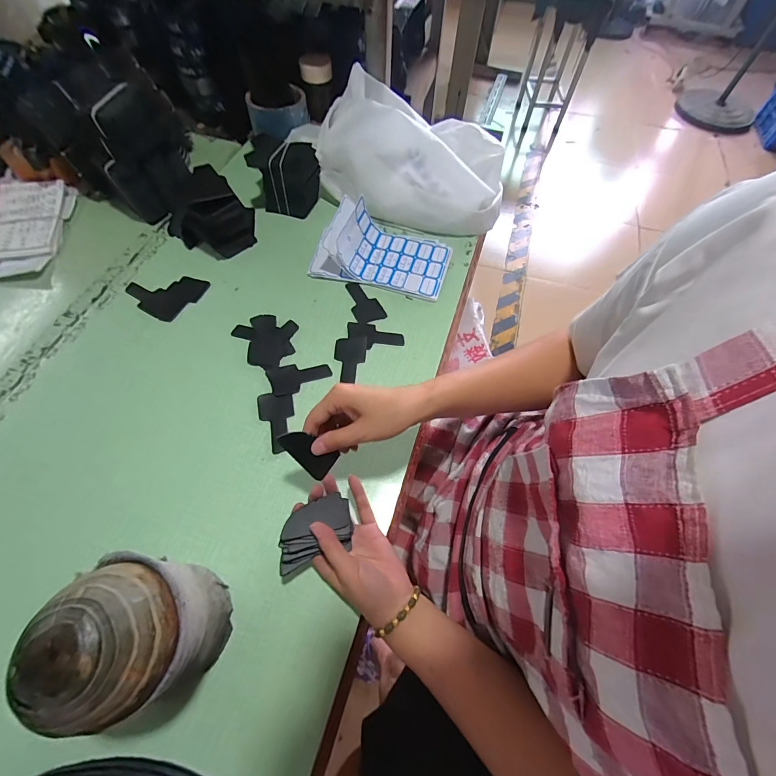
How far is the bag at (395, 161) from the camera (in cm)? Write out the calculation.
Opposite edges: (321, 123), (498, 215)
Actual size ≈ 35.2 cm
Size in the image = √((498 - 321)² + (215 - 123)²) = 199 px
Focal length ≈ 370 px
Distance = focal length × actual size / size in the image = 370 × 35.2 / 199 = 65.4 cm
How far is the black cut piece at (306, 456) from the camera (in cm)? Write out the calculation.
Opposite edges: (278, 437), (328, 472)
Actual size ≈ 6.3 cm
Size in the image = √((328 - 278)² + (472 - 437)²) = 61 px
Distance = focal length × actual size / size in the image = 370 × 6.3 / 61 = 38.2 cm
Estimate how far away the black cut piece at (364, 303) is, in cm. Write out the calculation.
Opposite edges: (356, 283), (366, 324)
Actual size ≈ 6.5 cm
Size in the image = √((366 - 356)² + (324 - 283)²) = 42 px
Distance = focal length × actual size / size in the image = 370 × 6.5 / 42 = 57.3 cm
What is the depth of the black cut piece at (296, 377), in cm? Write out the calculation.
Opposite edges: (269, 382), (332, 371)
Actual size ≈ 8.7 cm
Size in the image = √((332 - 269)² + (382 - 371)²) = 64 px
Distance = focal length × actual size / size in the image = 370 × 8.7 / 64 = 50.3 cm
